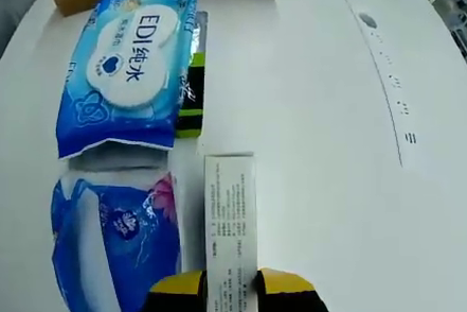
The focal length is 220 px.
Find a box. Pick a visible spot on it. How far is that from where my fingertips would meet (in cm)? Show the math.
Where the fingertips would meet: pixel (250, 264), depth ≈ 12.8 cm
Box: pixel (229, 172), depth ≈ 12.2 cm
Ahead = object depth - fingertip depth = 12.2 - 12.8 = -0.6 cm
Right of the fingertips ≈ -1.3 cm
Down from the fingertips ≈ -5.6 cm
Total distance = √(ahead² + right² + down²) = √((-0.6)² + (-1.3)² + (-5.6)²) = 5.8 cm
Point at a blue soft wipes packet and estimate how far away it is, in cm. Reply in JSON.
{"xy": [126, 76], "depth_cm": 14.8}
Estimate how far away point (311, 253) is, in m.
0.18
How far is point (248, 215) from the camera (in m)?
0.12
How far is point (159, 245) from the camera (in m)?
0.12
